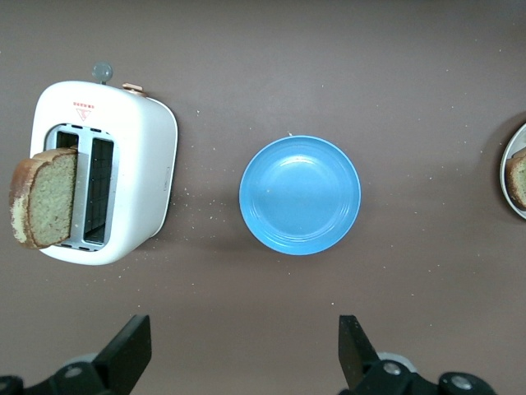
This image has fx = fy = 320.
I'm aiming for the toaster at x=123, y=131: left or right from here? From what I can see, left.
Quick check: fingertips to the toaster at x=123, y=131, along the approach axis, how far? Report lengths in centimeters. Approximately 21.3 cm.
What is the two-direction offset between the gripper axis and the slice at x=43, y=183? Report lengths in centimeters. The sideways and vertical offset from the gripper's axis to the slice at x=43, y=183 is 21.9 cm to the left and 6.6 cm up.
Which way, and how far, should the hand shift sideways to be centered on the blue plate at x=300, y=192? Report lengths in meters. 0.068 m to the right, roughly.
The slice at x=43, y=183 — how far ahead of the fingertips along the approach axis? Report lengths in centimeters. Looks like 16.6 cm.
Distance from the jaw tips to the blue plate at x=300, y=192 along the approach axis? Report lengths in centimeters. Approximately 37.7 cm.
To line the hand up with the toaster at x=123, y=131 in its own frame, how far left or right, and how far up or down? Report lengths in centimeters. Move the gripper 15.4 cm to the left and 12.4 cm up.
